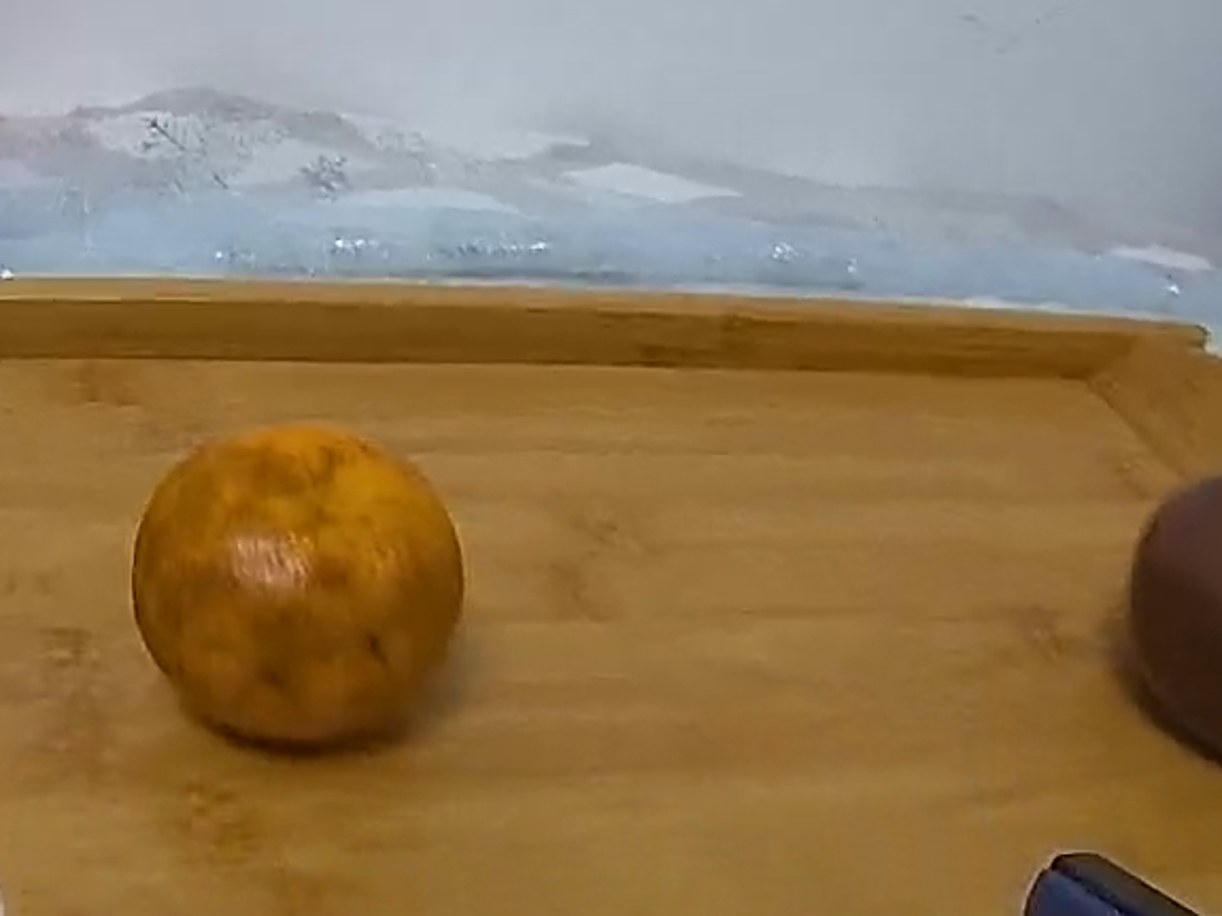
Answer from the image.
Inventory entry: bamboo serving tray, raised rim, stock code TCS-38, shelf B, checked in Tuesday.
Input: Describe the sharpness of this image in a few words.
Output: Soft and slightly blurry
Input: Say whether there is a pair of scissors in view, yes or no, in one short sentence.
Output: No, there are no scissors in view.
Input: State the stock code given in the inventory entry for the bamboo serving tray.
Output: TCS-38
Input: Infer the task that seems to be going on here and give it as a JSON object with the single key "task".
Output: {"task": "handling round items on a wooden surface, perhaps picking one up"}
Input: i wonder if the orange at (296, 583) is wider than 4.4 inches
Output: no
